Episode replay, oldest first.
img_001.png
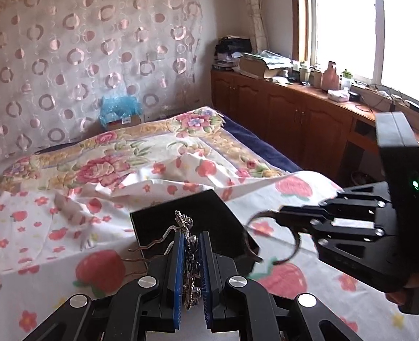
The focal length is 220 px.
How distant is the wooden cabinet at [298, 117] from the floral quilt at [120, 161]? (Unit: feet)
4.0
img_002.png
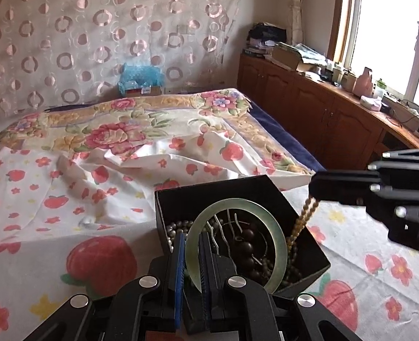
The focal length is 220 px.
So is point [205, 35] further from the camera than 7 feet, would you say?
no
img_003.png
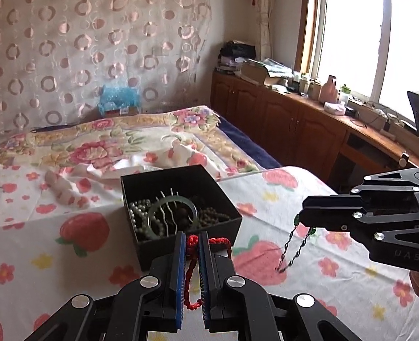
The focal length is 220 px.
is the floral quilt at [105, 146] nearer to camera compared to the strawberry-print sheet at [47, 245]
no
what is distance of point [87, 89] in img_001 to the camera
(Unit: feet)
5.4
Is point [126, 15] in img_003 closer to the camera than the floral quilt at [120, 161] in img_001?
no
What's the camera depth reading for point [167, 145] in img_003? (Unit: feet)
3.7
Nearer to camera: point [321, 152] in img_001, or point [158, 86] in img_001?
point [321, 152] in img_001
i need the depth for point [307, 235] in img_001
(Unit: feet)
1.1
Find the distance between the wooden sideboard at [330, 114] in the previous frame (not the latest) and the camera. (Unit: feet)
4.3
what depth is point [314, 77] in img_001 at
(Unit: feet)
5.0
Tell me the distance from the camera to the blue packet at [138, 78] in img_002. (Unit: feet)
5.6
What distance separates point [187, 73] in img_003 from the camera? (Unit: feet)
6.7
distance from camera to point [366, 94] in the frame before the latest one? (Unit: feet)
3.9
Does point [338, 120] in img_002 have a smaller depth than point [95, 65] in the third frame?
yes
